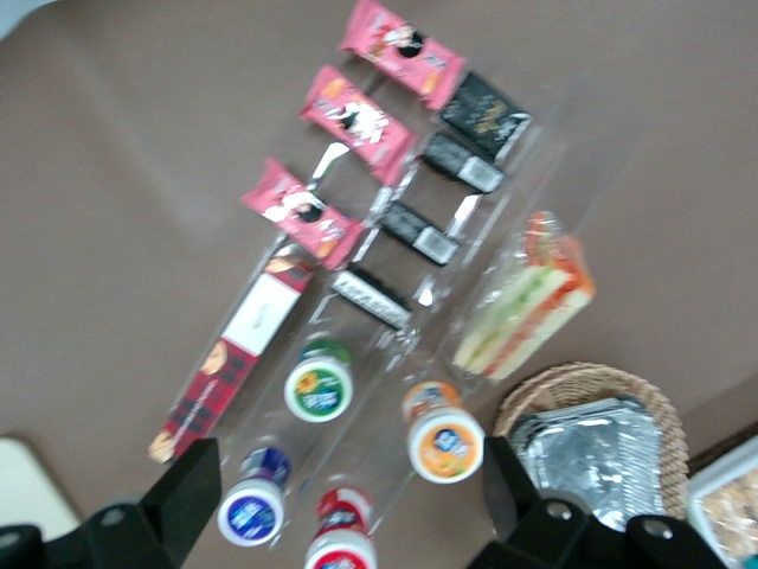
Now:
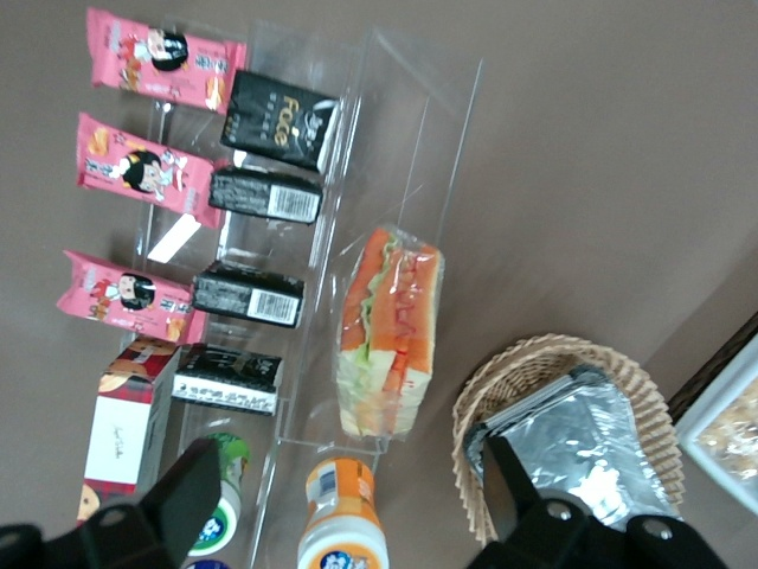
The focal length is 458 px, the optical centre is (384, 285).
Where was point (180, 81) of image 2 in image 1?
[410, 66]
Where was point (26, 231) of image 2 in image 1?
[228, 139]
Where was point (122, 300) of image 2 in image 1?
[297, 211]
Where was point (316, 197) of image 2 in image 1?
[499, 176]
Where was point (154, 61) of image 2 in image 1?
[396, 46]
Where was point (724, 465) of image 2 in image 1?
[716, 536]
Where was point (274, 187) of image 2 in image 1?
[473, 158]
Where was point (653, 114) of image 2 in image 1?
[735, 216]
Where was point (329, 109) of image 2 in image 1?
[522, 120]
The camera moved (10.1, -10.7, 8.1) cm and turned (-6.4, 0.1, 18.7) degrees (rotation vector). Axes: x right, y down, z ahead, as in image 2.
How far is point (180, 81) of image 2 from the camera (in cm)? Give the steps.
Match in image 1: (410, 66)
Lens distortion: small
Corrected for the turn = (410, 66) rotated by (6.4, -0.1, -18.7) degrees = (326, 4)
Disparity in x = 326 - 180 = 146 px
Pixels from centre = 326 - 384 = -58 px
Depth = (focal length * move right - pixels from centre * move ahead) / disparity = (458 * 10.1 - (-58) * 8.1) / 146 = (4625.8 - (-469.8)) / 146 = 5095.6 / 146 = 34.9 cm
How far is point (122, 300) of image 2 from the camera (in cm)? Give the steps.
Match in image 1: (297, 211)
Lens distortion: small
Corrected for the turn = (297, 211) rotated by (6.4, -0.1, -18.7) degrees = (266, 191)
Disparity in x = 266 - 122 = 144 px
Pixels from centre = 266 - 384 = -118 px
Depth = (focal length * move right - pixels from centre * move ahead) / disparity = (458 * 10.1 - (-118) * 8.1) / 144 = (4625.8 - (-955.8)) / 144 = 5581.6 / 144 = 38.8 cm
